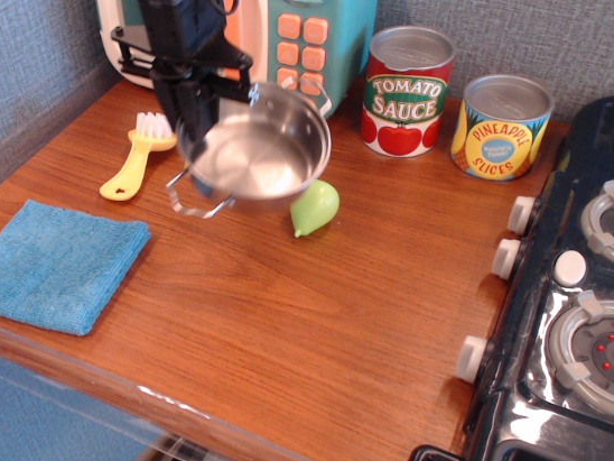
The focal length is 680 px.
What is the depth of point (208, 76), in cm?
41.5
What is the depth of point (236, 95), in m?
0.408
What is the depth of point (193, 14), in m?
0.393
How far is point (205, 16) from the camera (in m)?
0.403
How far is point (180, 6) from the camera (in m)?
0.381
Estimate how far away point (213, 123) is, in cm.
45.2
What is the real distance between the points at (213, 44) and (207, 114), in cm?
4.9
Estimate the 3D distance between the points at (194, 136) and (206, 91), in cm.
3.6
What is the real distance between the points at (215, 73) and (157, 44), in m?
0.039
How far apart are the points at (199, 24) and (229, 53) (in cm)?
2.5
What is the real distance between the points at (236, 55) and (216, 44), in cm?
2.0
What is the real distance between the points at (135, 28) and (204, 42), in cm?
5.4
